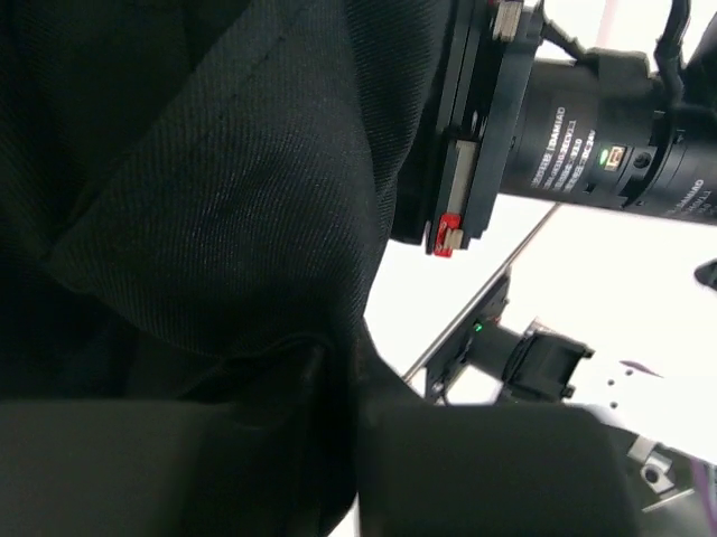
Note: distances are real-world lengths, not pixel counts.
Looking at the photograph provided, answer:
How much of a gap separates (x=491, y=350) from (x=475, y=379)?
0.482 feet

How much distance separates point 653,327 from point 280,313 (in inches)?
30.68

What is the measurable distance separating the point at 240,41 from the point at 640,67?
0.499 ft

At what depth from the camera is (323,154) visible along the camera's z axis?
0.110 metres

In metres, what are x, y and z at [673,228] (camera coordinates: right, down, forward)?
(0.437, -0.061, 0.603)

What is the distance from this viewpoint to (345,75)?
0.385 feet

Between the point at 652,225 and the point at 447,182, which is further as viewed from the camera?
the point at 652,225

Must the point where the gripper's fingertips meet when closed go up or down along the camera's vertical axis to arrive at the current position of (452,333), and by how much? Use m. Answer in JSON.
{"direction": "down", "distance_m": 0.055}

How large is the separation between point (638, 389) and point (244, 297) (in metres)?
0.427

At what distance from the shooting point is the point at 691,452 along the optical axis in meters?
0.369

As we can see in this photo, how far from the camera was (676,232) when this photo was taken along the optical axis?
60.3cm

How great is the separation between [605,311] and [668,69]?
0.691 m

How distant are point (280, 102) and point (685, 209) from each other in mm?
166

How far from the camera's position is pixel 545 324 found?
0.853 m

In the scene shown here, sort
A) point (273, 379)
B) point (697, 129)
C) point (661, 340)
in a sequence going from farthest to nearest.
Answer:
point (661, 340) > point (697, 129) > point (273, 379)

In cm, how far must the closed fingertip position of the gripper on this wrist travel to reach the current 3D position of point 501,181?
9.0

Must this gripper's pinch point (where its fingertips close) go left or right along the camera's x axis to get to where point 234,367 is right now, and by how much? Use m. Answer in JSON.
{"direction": "left", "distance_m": 0.027}

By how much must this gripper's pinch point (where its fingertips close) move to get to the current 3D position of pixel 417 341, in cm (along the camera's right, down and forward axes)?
(6.6, 5.4, 30.1)

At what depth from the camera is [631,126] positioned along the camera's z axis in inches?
6.33

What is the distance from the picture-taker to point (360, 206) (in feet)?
0.391

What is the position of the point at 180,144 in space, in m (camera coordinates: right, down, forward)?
(-0.039, -0.028, 0.096)

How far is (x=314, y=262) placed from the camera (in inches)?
4.51

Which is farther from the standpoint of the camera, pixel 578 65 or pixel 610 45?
pixel 610 45

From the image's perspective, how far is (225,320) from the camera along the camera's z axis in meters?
0.113

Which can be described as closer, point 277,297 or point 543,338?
point 277,297

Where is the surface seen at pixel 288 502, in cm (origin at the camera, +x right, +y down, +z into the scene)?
(-1.0, 3.3, 6.2)

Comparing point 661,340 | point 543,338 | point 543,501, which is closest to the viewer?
point 543,501
